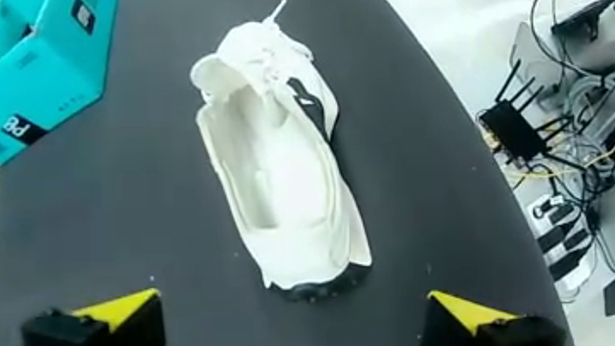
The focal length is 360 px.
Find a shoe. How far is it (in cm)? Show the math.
Position in the image: (287, 111)
Edges: (222, 185), (330, 143)
Apparent span = √((330 − 222)² + (185 − 143)²) = 116 px
Physical span ≈ 8.0 cm
Depth = focal length × physical span ÷ apparent span = 360 × 8.0 ÷ 116 = 24.8 cm
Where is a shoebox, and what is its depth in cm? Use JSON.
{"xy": [36, 60], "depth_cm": 37.4}
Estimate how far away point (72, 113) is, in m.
0.479
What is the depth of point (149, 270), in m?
0.340
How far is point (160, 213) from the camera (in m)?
0.363
